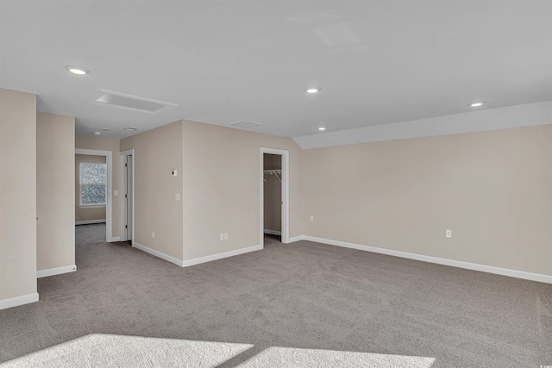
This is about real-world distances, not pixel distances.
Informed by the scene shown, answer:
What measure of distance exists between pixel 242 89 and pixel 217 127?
2.13 m

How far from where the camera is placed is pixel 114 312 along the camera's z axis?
3115 millimetres

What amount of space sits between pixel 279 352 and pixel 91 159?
396 inches

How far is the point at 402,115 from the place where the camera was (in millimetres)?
4473

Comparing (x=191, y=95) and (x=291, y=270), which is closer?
(x=191, y=95)

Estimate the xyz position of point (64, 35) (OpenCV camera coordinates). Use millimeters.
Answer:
(-1449, -1015, 2035)

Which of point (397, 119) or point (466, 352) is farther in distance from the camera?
point (397, 119)

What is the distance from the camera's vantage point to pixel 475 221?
4.62m

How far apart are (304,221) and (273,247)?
1.18 metres

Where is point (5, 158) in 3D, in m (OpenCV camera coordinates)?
(-2.92, -0.28, 3.21)

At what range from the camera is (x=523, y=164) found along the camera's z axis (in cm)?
421

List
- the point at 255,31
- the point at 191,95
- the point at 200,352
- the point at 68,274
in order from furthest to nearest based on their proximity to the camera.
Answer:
the point at 68,274 → the point at 191,95 → the point at 200,352 → the point at 255,31

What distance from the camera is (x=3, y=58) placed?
2400 millimetres

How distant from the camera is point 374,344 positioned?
2.53 meters

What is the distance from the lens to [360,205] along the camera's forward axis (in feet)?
19.7

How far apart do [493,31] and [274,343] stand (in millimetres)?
2865

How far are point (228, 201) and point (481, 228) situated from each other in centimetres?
414

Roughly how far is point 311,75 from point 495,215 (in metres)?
3.67

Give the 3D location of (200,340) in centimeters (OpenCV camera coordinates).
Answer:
(-65, 135, 257)

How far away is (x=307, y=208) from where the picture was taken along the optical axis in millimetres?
6938

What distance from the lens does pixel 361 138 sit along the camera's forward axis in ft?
19.1

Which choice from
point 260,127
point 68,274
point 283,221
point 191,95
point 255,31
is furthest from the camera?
point 283,221
